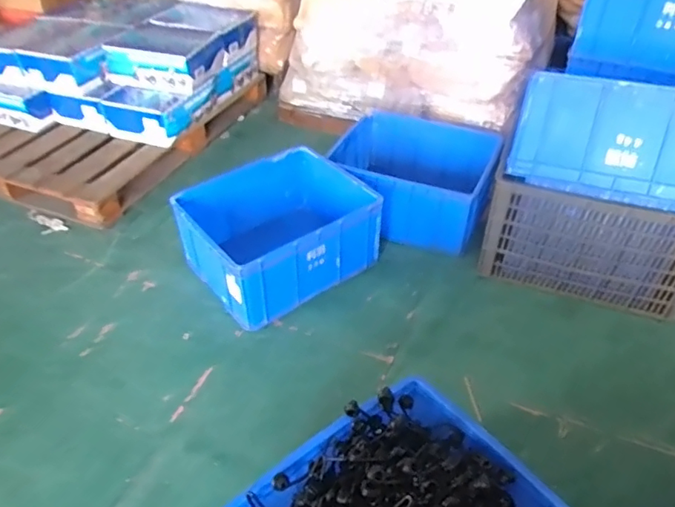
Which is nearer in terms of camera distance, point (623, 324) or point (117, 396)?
point (117, 396)

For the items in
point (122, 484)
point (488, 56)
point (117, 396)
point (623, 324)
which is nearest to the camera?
point (122, 484)

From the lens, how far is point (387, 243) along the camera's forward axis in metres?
2.072

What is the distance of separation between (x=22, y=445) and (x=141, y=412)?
0.328m

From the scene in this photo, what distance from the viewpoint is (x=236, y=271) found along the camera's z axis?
1537mm

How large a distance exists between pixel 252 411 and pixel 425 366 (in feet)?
1.816

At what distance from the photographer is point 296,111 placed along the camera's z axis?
2.796 m

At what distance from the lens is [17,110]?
7.518 feet

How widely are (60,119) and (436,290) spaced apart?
6.392 ft

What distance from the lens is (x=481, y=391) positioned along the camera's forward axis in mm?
1591

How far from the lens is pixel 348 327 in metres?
1.738

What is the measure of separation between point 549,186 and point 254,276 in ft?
3.107

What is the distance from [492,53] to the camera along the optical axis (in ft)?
7.222

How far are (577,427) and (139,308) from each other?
4.666 feet

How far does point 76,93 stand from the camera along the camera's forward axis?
7.753 ft

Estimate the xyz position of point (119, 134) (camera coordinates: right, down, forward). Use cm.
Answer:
(-108.1, -58.6, 259.2)

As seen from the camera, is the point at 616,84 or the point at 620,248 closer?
the point at 616,84

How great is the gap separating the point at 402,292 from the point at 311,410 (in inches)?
22.51

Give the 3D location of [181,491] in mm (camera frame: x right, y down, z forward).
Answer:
(-405, 616, 1350)

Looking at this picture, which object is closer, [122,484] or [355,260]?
[122,484]

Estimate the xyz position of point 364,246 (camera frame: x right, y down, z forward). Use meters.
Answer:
(0.094, -0.025, 1.898)

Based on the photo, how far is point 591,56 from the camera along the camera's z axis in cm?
197.5

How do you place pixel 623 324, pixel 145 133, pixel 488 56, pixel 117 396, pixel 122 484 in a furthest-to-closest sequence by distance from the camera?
pixel 145 133
pixel 488 56
pixel 623 324
pixel 117 396
pixel 122 484
